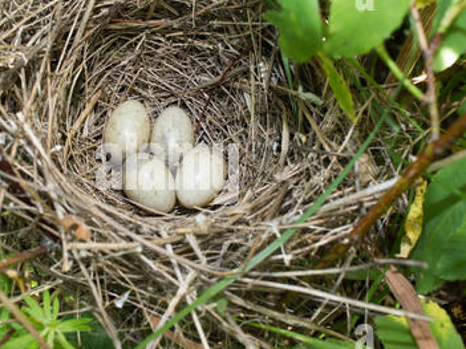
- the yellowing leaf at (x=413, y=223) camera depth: 7.8 in
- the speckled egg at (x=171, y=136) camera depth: 10.3 in
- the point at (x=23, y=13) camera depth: 9.0 in
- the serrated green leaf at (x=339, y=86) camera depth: 7.6 in
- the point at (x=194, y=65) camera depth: 10.7 in
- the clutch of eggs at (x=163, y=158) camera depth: 10.5 in
